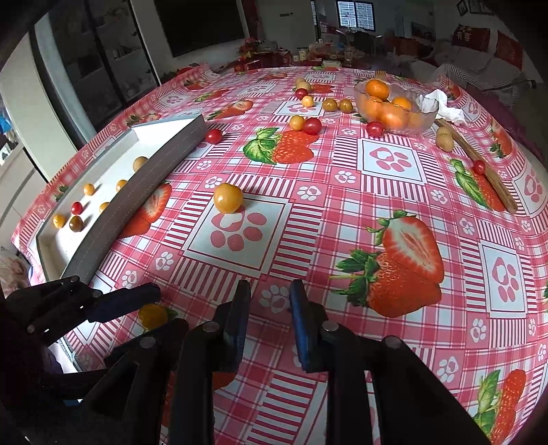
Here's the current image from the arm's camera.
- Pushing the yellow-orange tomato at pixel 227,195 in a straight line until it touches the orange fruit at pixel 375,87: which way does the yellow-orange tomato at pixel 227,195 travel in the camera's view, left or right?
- Right
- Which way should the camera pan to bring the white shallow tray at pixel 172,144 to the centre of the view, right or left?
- Left
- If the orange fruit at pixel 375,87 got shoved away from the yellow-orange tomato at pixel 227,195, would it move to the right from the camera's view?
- Yes
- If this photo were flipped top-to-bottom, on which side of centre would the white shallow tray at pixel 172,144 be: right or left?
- Left
